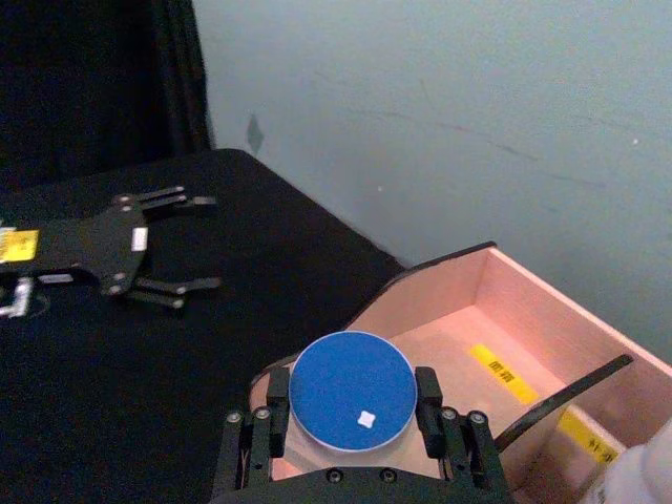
> What's the range from the camera to pixel <107, 363>?
37.7 cm
> Depth comparison between pixel <644, 414> and pixel <307, 278>: which is farther?
Pixel <307, 278>
> Order pixel <281, 276> and pixel <578, 279> by distance to the camera: which is closest?
Pixel <578, 279>
> Say the depth of pixel <487, 215>.
38.3 cm
> Checking: how far is pixel <265, 294> from my camera right now?
46.1 cm
